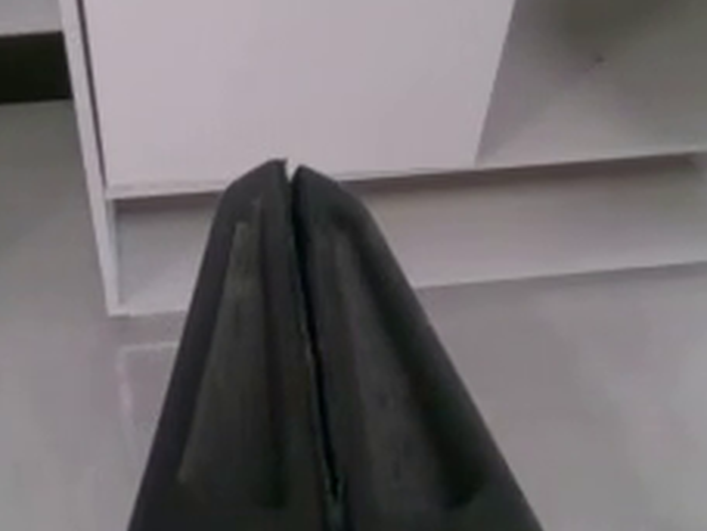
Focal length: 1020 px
<question>need distance the surface at (203,4) to the surface at (444,13)</question>
<answer>Around 12.9 centimeters</answer>
<question>need distance the surface at (7,200) to the surface at (116,377)</question>
<answer>Around 18.2 centimeters</answer>
<question>need distance the surface at (550,445) to the surface at (516,69)</question>
<answer>Around 24.8 centimeters</answer>
<question>Tell me the distance from the viewpoint to the surface at (51,395).</question>
<answer>Around 67.1 centimeters</answer>
<question>Need depth of the surface at (7,200) from the camera.</question>
<answer>Around 76.3 centimeters</answer>
<question>How far is the surface at (516,69) from me, looking through this camera?</question>
<answer>Around 70.6 centimeters</answer>
<question>Could you estimate how far the surface at (203,4) is from the camera?</question>
<answer>Around 51.9 centimeters</answer>
<question>How far does the camera sit from the surface at (116,377)?</question>
<answer>Around 68.5 centimeters</answer>
